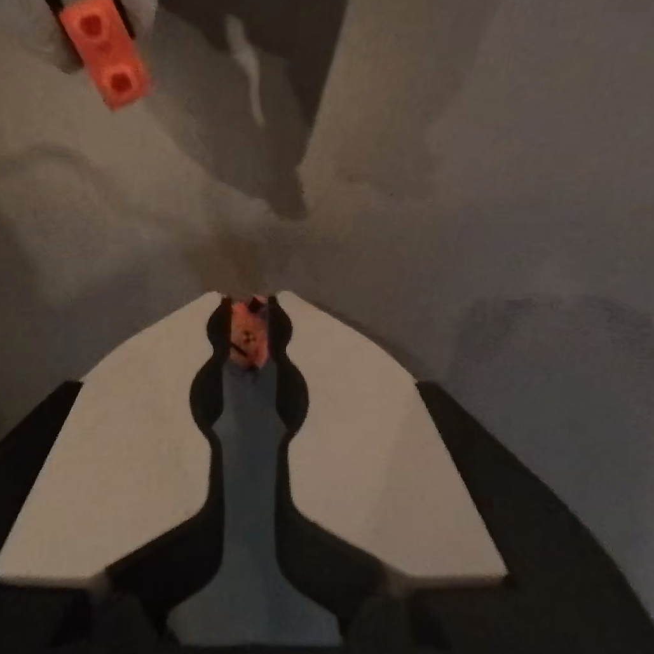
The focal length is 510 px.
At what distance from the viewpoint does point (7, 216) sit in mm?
155

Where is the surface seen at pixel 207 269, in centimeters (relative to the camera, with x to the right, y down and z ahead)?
(-3.7, -1.7, 15.0)

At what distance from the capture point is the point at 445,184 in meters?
0.137

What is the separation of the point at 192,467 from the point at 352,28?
0.374ft

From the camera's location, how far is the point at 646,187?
0.132 metres

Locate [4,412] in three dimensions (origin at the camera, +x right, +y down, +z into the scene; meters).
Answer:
(-0.120, 0.032, 0.172)

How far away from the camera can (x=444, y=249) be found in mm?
140

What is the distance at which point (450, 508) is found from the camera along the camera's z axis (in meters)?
0.075

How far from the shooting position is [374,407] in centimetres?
9.2

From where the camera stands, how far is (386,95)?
134 mm

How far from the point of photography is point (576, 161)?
13.2 centimetres

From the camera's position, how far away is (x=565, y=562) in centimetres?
7.0

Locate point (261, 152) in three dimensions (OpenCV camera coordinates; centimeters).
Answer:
(-1.9, -4.8, 14.1)
